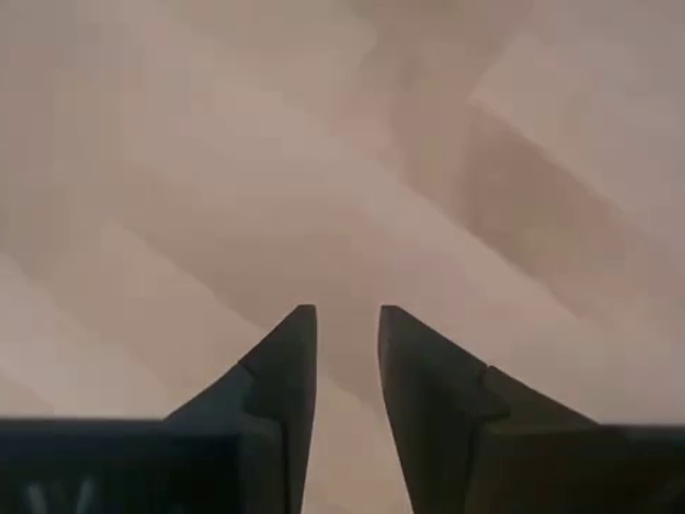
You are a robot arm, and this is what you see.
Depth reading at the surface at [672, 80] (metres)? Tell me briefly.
0.214 m or so.
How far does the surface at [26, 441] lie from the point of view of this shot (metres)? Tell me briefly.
Around 0.032 m.
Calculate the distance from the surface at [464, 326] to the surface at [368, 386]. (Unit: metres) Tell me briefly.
Roughly 0.052 m.
